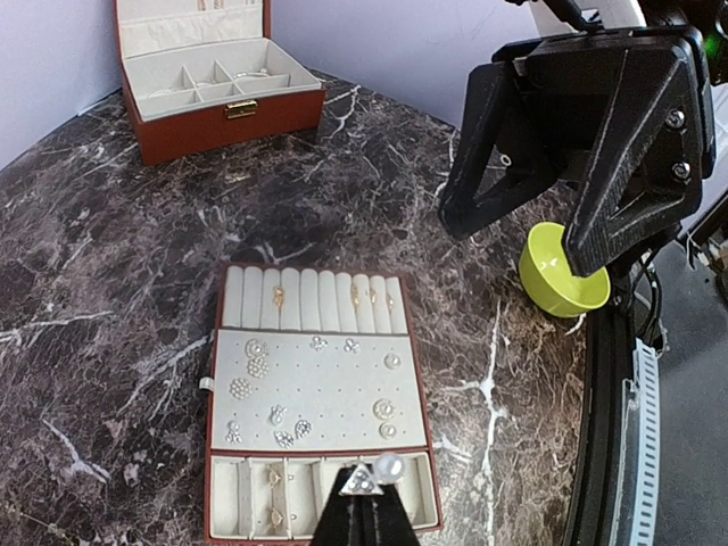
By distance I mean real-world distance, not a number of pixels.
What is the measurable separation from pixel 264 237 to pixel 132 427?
0.206 meters

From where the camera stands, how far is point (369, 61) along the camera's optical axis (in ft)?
2.086

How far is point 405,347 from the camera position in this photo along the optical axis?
0.983 ft

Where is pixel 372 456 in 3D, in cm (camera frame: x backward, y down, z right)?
(-24.4, 12.2, 1.2)

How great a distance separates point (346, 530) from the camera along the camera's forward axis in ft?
0.210

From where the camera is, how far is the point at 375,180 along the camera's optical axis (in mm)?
450

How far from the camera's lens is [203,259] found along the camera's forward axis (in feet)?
1.086

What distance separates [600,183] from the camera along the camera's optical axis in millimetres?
93

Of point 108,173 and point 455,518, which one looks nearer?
point 455,518

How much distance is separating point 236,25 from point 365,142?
10.92 inches

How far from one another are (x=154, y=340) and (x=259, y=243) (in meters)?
0.132

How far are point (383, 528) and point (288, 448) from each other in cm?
18.7

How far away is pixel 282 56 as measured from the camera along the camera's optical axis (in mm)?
494

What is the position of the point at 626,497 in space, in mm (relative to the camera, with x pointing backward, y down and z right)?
(-270, 215, 262)

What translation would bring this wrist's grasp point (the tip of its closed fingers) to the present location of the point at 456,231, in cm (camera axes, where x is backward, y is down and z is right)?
(-5.1, -7.0, 3.6)

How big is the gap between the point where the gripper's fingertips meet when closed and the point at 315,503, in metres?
0.174

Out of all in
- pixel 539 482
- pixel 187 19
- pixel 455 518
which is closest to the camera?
pixel 455 518

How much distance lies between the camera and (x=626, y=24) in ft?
0.357

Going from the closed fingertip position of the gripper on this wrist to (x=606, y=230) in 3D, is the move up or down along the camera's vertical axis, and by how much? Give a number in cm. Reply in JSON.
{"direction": "up", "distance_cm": 6.7}

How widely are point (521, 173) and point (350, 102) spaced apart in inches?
17.67

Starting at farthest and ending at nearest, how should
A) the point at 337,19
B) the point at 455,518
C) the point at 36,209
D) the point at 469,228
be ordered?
the point at 337,19 → the point at 36,209 → the point at 455,518 → the point at 469,228

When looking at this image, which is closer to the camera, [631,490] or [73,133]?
[631,490]

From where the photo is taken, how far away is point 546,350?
35.8 cm

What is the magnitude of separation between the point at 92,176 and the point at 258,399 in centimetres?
31.7

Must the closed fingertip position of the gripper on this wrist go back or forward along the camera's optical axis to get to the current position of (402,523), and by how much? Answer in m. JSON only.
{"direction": "back", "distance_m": 0.027}

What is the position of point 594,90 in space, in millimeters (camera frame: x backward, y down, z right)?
(-120, -71, 93)

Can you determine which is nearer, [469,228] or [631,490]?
[469,228]
